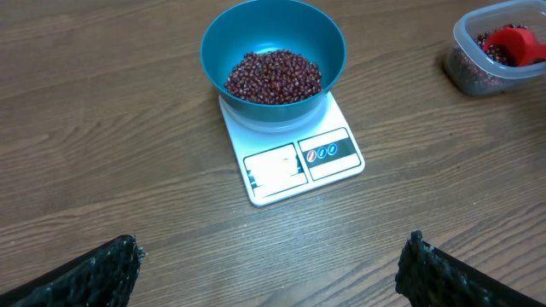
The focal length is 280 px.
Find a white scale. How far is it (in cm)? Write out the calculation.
Location: (299, 153)
Endpoints: (236, 153), (343, 117)
Apparent span = sqrt((343 - 236)^2 + (153 - 117)^2) = 113 px
Real span ≈ 15.1 cm
Depth = focal length * real span / apparent span = 280 * 15.1 / 113 = 37.4 cm
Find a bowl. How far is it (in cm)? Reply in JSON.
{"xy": [264, 26], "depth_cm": 37.6}
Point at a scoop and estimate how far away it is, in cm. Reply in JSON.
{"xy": [518, 41], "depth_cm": 37.0}
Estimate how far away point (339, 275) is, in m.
0.310
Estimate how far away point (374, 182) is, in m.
0.357
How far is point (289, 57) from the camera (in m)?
0.384
